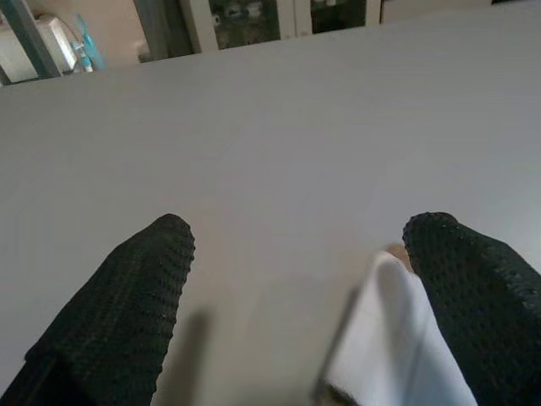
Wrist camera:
**Find the depth of the surface at x=328, y=320. [mm] Just the number.**
144

**Tell me how far into the scene the scrap seen at x=396, y=342 sits, measured from the camera. [mm] Just the number.**
129

**What's the range from the camera to the surface at x=393, y=260 in mm? Just the number.**
159

**Which has more distance from the camera: the surface at x=486, y=275 or the surface at x=326, y=359?**
surface at x=326, y=359

**Compute the norm of the vector from the surface at x=486, y=275 to the scrap seen at x=396, y=342. [mm] Just the number.**
73

